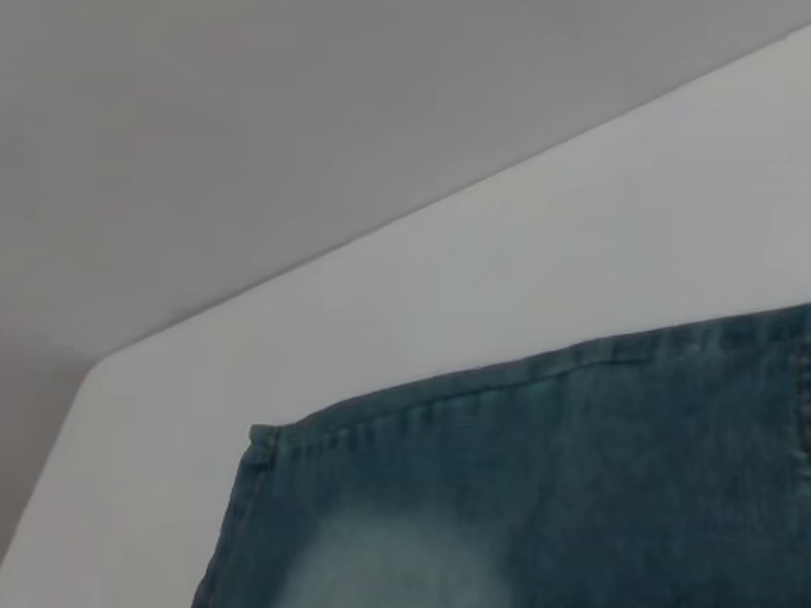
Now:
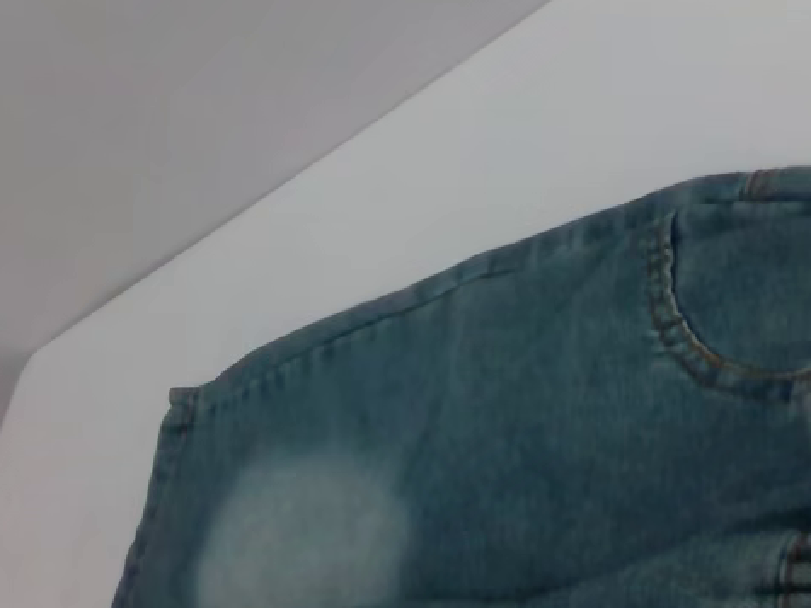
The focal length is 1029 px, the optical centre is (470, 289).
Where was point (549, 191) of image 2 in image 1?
[677, 283]
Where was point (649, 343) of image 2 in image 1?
[796, 464]
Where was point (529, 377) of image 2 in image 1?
[654, 477]
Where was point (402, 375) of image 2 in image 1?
[510, 452]
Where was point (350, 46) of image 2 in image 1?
[473, 109]
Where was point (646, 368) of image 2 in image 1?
[791, 491]
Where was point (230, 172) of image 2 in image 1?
[330, 215]
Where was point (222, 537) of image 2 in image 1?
[301, 589]
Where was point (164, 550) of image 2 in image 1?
[236, 592]
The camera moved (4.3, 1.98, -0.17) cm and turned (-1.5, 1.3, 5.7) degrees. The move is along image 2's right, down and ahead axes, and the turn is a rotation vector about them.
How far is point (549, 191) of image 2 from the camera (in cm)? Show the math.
Same point in image 1: (677, 283)
Lens distortion: small
Corrected for the turn = (677, 283) rotated by (1.5, -1.3, -5.7) degrees = (650, 237)
Disparity in x = 650 - 549 = 101 px
Pixels from centre = 650 - 470 = 180 px
Depth = (focal length × move right - pixels from centre × move ahead) / disparity = (1029 × 4.3 - 180 × (-0.17)) / 101 = (4424.7 - (-30.6)) / 101 = 4455.3 / 101 = 44.1 cm
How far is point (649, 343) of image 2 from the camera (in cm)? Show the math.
Same point in image 1: (796, 464)
Lens distortion: small
Corrected for the turn = (796, 464) rotated by (1.5, -1.3, -5.7) degrees = (784, 404)
Disparity in x = 784 - 649 = 135 px
Pixels from centre = 784 - 470 = 314 px
Depth = (focal length × move right - pixels from centre × move ahead) / disparity = (1029 × 4.3 - 314 × (-0.17)) / 135 = (4424.7 - (-53.38)) / 135 = 4478.08 / 135 = 33.2 cm
